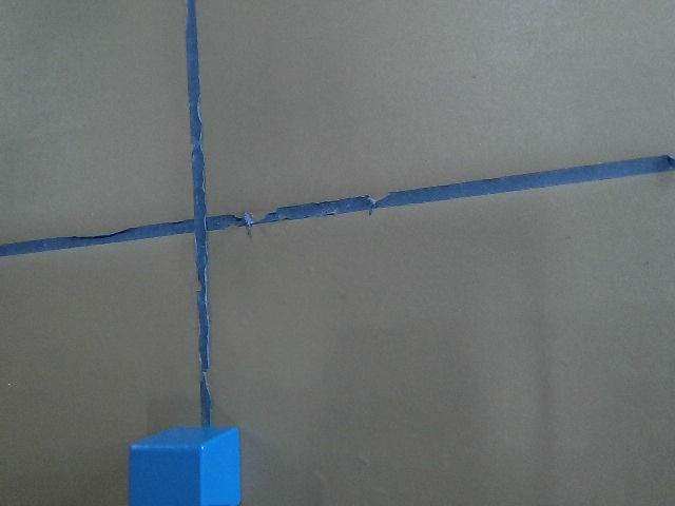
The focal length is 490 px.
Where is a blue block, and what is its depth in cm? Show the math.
Pixel: (186, 466)
Edges: (130, 466), (238, 466)
Span in the image = 238 − 130 = 108 px
Physical span ≈ 6.7 cm
Distance from the camera = focal length × physical span / span in the image = 490 × 6.7 / 108 = 30.4 cm
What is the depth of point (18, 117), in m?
0.407
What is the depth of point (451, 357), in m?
0.305
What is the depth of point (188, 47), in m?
0.377
